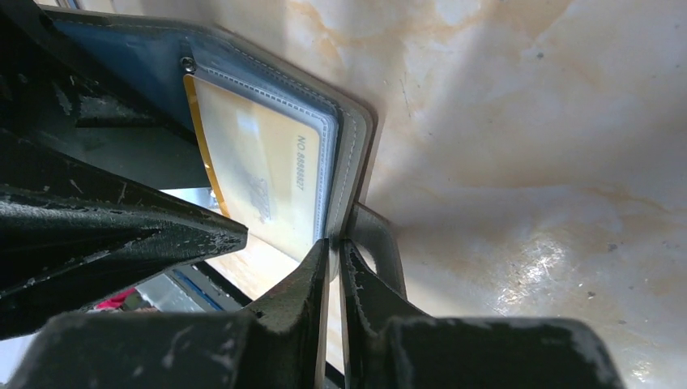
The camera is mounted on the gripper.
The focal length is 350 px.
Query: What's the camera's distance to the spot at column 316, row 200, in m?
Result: 0.131 m
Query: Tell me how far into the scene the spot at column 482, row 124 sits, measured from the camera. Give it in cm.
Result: 8.3 cm
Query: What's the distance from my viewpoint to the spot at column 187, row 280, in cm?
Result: 41.3 cm
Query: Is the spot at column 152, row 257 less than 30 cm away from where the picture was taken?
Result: Yes
